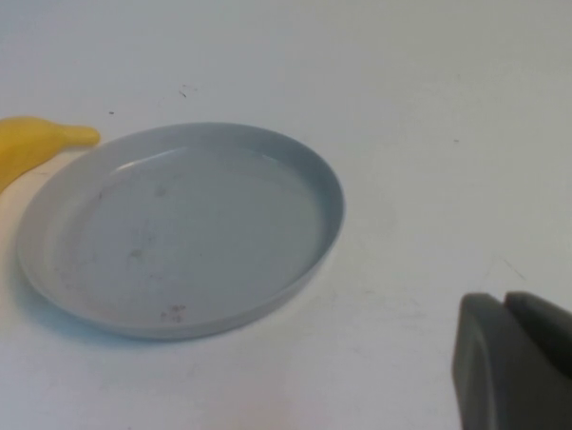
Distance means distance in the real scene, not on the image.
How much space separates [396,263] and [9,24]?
0.469 meters

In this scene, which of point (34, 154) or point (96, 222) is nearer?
point (96, 222)

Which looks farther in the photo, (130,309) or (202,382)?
(130,309)

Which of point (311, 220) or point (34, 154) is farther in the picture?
point (34, 154)

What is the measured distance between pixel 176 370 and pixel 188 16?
424 millimetres

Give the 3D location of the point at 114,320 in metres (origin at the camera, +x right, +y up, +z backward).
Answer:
(-0.086, -0.052, -0.284)

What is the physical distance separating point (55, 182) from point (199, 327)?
14.8 centimetres

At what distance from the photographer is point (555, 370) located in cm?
8.2

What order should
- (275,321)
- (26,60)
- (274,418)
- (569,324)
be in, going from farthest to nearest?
(26,60) → (275,321) → (274,418) → (569,324)

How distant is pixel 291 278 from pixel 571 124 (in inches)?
10.28

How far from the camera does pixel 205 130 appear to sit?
1.296 ft

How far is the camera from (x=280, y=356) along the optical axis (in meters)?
0.270

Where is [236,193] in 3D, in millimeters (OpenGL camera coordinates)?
(-32, 14, -361)

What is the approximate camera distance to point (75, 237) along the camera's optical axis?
0.331 metres

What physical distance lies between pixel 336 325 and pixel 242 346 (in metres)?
0.048

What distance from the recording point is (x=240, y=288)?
0.983 ft

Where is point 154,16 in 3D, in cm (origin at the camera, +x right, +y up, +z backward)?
(-13.3, 20.1, -58.5)

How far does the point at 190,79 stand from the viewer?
482 millimetres

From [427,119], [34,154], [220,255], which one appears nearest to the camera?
[220,255]

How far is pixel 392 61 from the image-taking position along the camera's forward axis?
0.508 m

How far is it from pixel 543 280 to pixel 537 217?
0.054 meters

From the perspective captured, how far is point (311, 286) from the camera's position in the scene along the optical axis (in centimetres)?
30.3

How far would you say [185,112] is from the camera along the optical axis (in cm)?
44.1
